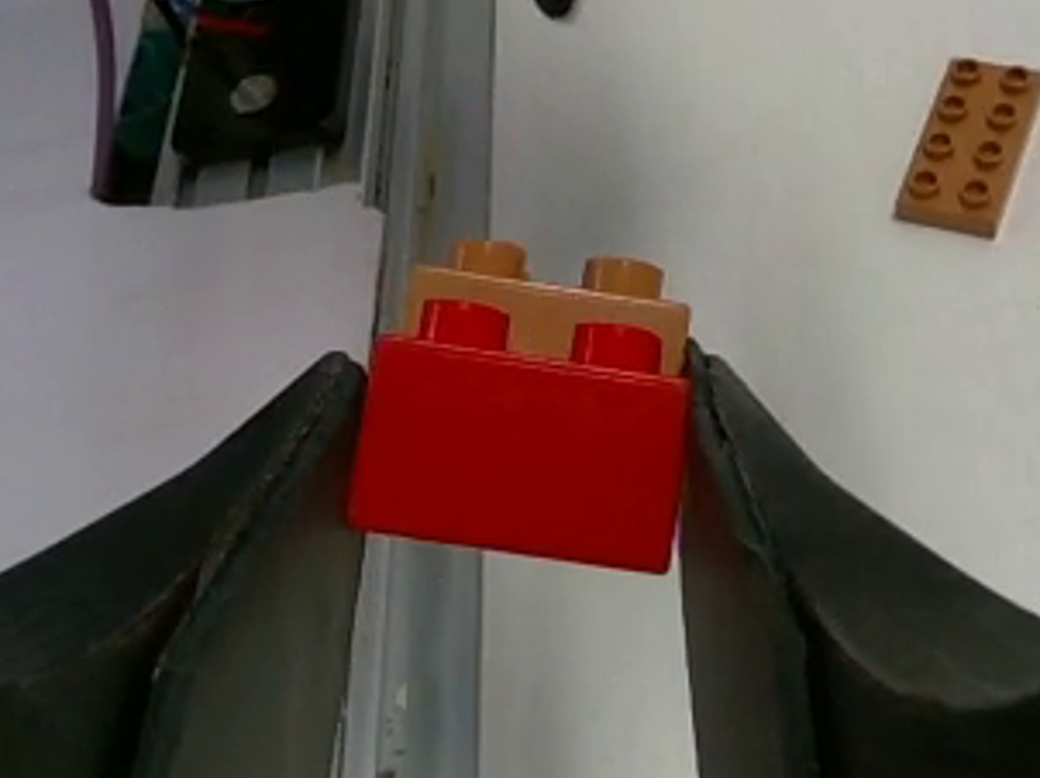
Q: how wide is the orange lego located at (x=962, y=177), more than 0.061 m? Return a boolean.
A: false
